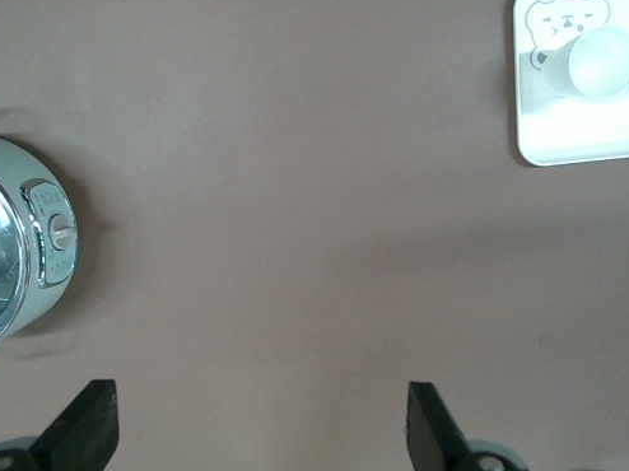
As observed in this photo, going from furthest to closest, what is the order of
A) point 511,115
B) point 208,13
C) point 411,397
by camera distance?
point 511,115 → point 208,13 → point 411,397

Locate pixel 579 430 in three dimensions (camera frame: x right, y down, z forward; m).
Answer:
(0.367, 0.270, 0.702)

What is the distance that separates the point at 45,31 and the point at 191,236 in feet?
1.01

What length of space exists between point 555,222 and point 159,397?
0.57 meters

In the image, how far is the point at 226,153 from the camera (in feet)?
2.01

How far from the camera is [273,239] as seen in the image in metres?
0.64

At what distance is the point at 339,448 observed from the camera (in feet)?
2.27

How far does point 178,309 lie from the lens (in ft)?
2.12

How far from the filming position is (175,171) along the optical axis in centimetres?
61.4

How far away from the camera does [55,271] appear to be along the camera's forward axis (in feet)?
1.77

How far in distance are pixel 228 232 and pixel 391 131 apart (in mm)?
242

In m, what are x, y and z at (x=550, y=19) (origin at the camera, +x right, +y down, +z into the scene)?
(0.287, -0.263, 0.601)

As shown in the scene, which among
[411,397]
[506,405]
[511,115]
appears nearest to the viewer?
[411,397]

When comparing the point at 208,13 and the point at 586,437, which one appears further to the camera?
the point at 586,437

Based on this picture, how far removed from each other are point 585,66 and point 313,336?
1.505ft

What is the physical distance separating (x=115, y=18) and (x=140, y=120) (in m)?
0.12

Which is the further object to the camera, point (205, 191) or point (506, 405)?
point (506, 405)

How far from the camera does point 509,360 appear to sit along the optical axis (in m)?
0.68

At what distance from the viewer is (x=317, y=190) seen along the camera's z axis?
2.056 feet

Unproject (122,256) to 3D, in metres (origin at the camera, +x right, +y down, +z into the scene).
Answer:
(-0.249, 0.027, 0.631)

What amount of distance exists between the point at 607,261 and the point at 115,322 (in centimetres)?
65.4

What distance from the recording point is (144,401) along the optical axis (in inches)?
26.25
